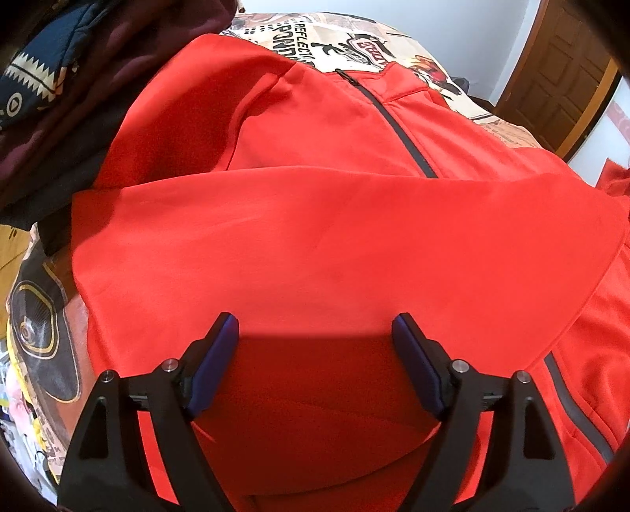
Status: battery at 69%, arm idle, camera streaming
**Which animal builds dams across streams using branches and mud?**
The beaver

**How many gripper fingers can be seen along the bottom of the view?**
There are two gripper fingers.

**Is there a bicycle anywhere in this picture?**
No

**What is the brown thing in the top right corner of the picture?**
A wooden door

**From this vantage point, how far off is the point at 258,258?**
0.114 metres

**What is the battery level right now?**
69%

